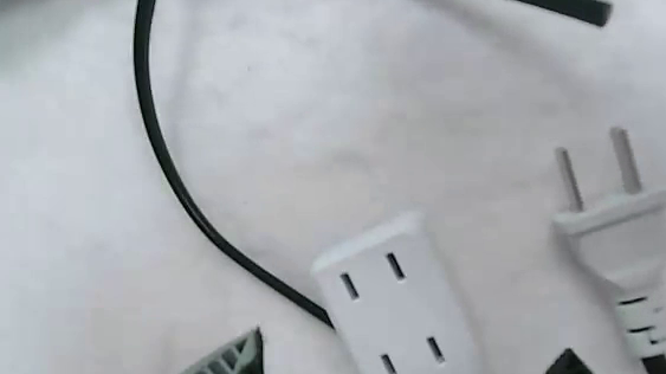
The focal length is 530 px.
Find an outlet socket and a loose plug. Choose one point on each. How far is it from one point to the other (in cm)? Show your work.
Outlet socket: at (399, 316), depth ≈ 12.9 cm
Loose plug: at (614, 234), depth ≈ 12.2 cm
Difference in the image plane ≈ 5.1 cm
Depth difference = 12.9 − 12.2 = 0.7 cm
Straight-line distance = √(difference in the image plane² + depth difference²) = √(5.1² + 0.7²) = 5.1 cm
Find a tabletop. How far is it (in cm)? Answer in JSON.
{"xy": [56, 205], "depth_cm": 16.7}
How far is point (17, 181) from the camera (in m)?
0.170
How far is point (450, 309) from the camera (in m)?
0.126
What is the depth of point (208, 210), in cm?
15.5
